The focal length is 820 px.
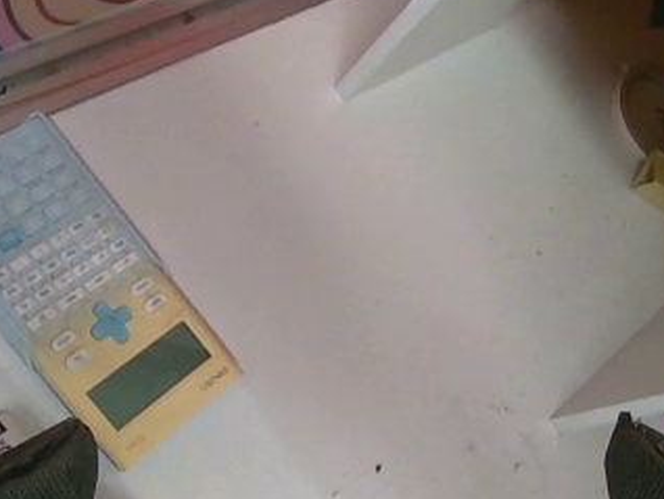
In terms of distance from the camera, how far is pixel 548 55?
2.012 feet

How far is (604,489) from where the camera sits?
1.662 feet

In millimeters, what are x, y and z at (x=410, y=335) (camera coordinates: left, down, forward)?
(-46, 51, 479)

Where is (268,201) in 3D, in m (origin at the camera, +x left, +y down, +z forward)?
(0.035, -0.026, 0.467)

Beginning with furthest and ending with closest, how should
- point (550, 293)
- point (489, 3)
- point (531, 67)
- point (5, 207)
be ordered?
1. point (531, 67)
2. point (550, 293)
3. point (489, 3)
4. point (5, 207)

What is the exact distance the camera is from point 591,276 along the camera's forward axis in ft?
1.846

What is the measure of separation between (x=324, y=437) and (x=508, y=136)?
0.255 meters

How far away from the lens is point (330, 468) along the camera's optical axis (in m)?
0.429

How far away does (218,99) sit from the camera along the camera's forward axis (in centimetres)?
47.4

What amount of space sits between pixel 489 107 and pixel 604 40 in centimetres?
14.6

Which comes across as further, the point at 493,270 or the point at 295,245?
the point at 493,270

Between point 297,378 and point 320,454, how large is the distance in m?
0.042

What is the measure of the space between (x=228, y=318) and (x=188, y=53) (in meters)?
0.159

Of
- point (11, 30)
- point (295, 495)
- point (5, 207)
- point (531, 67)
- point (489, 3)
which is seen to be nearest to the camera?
point (5, 207)

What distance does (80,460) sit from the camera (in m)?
0.138

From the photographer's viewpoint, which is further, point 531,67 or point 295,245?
point 531,67

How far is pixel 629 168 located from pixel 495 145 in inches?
4.93

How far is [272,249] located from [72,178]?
112 mm

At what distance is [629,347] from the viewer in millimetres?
542

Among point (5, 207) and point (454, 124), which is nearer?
point (5, 207)

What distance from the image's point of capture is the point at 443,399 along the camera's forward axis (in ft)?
1.559

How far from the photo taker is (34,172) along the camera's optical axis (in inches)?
15.63

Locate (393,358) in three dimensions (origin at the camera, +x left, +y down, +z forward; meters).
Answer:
(-0.036, 0.063, 0.469)
